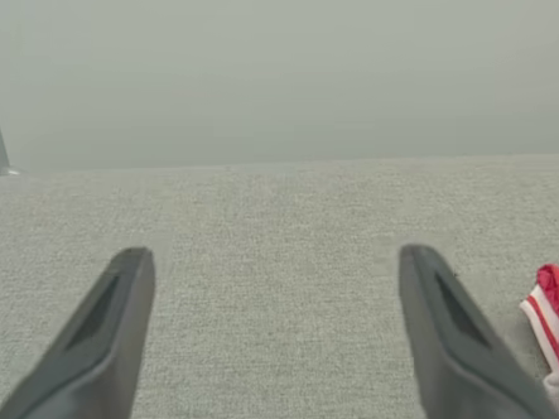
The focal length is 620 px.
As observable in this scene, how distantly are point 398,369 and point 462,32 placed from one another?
488 mm

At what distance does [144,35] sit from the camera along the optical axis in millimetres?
673

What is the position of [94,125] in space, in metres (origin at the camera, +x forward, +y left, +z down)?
(0.731, 0.222, -0.102)

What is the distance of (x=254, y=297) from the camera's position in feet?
1.061

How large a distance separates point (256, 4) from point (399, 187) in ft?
1.041

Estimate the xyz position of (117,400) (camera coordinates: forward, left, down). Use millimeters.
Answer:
(80, 21, 25)

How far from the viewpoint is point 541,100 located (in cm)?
70.0

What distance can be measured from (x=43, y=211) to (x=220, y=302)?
176mm

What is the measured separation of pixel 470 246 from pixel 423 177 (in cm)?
10.1

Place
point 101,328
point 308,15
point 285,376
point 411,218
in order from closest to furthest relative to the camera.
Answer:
point 101,328
point 285,376
point 411,218
point 308,15

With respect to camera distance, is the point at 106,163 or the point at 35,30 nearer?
the point at 35,30

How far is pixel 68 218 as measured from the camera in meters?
0.410

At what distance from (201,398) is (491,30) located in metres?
0.546

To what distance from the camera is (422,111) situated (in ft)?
2.328

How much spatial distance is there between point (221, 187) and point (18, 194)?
0.155m

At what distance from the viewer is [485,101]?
2.302ft

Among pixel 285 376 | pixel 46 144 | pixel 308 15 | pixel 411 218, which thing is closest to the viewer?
pixel 285 376

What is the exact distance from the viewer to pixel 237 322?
0.306m

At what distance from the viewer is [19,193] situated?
455 mm

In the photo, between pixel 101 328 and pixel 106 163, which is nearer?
pixel 101 328

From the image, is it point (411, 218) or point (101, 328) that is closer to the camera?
point (101, 328)

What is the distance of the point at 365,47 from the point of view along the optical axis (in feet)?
2.215

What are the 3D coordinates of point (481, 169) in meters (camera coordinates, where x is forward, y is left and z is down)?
(0.456, -0.148, -0.030)
